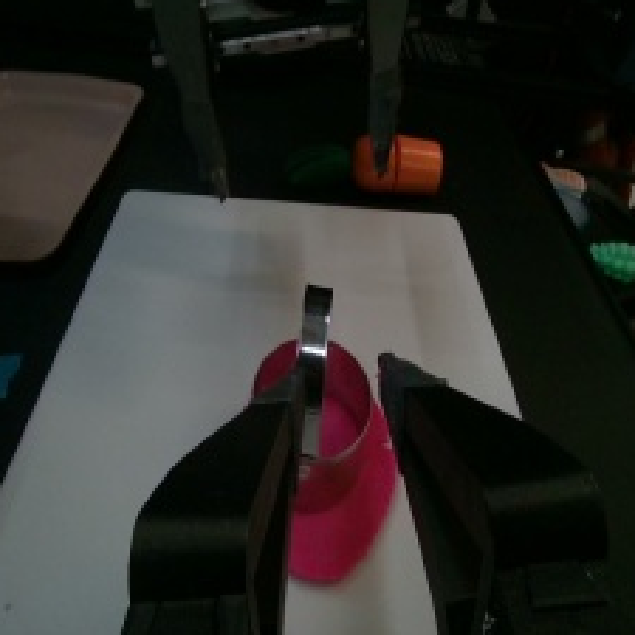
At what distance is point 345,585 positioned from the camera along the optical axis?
19.2 centimetres

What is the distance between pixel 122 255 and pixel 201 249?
0.171ft

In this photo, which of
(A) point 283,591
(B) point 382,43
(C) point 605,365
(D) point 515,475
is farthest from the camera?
(C) point 605,365

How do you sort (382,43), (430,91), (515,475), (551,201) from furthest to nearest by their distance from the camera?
(430,91) → (551,201) → (382,43) → (515,475)

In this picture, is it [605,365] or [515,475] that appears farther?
[605,365]

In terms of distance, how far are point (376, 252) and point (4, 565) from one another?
0.823ft

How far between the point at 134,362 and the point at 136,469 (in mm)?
54

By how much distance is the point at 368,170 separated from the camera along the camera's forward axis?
0.352 metres

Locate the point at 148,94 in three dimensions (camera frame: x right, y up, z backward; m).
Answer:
(-0.173, 0.171, -0.456)

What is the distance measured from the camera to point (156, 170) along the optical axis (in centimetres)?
37.4

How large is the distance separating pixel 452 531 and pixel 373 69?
16.8cm

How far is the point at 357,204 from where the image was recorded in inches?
14.24

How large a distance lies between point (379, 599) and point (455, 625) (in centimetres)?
10.1

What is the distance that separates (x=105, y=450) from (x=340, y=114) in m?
0.344

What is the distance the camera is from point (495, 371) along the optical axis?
0.272 metres

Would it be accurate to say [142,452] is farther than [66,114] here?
No

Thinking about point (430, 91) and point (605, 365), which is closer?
point (605, 365)

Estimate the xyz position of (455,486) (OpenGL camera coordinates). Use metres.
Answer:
(0.027, -0.025, -0.085)

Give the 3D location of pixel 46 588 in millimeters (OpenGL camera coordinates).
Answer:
(-112, -84, -185)

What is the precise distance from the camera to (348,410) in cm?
21.9

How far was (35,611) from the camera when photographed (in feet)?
0.591

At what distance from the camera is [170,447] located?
0.226m

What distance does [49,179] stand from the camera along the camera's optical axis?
0.350 m
